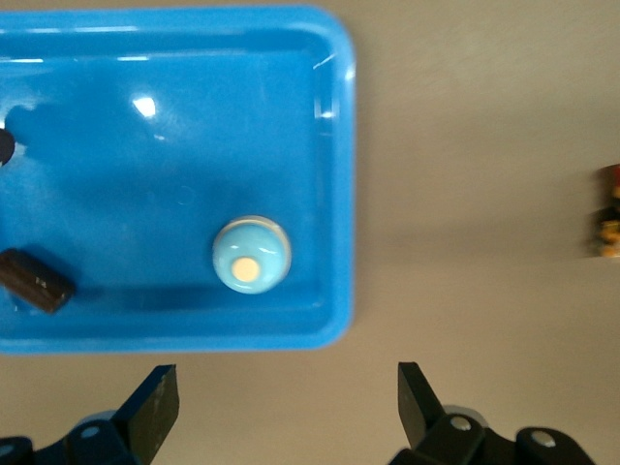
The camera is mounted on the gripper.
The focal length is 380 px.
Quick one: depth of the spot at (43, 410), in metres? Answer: Roughly 0.379 m.
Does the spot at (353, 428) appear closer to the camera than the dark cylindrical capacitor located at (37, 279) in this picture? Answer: no
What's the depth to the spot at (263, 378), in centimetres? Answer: Its depth is about 36.8 cm.
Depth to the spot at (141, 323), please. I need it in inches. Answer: That's 13.3 in.
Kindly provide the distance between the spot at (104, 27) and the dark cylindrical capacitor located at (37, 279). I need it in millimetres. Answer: Roughly 207 mm.
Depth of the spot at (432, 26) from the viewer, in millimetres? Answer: Depth: 277 mm.
